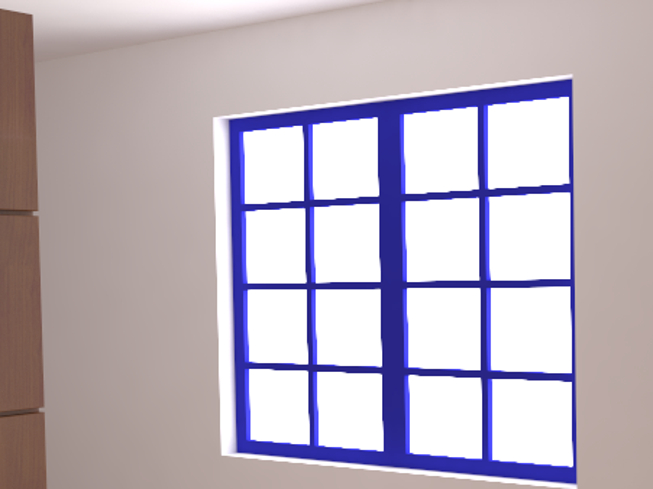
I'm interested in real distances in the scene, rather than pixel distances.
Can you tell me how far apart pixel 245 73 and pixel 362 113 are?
579mm

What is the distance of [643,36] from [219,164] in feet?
6.57

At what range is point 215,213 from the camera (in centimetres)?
549

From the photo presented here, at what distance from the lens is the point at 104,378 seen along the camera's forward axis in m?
5.94

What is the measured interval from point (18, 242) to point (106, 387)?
3400mm

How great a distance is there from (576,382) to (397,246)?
3.20ft

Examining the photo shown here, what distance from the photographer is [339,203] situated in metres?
5.18

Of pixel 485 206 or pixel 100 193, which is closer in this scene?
pixel 485 206

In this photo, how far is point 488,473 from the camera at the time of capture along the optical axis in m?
4.71

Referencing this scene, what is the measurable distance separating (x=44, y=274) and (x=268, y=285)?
1352mm

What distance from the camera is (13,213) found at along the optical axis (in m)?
2.64

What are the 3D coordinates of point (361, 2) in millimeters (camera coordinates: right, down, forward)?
(135, -913, 4930)

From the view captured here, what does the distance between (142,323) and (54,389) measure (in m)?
0.70

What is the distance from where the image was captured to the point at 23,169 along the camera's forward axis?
104 inches

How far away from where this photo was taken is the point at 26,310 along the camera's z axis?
263cm

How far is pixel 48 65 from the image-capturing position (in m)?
6.19

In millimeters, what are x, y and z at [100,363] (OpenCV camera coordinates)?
(-1035, 552, 5956)

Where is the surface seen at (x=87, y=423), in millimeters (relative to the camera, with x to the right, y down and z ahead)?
(-1109, 835, 6018)

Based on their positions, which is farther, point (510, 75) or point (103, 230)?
point (103, 230)

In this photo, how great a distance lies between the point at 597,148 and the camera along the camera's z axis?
4.33 m
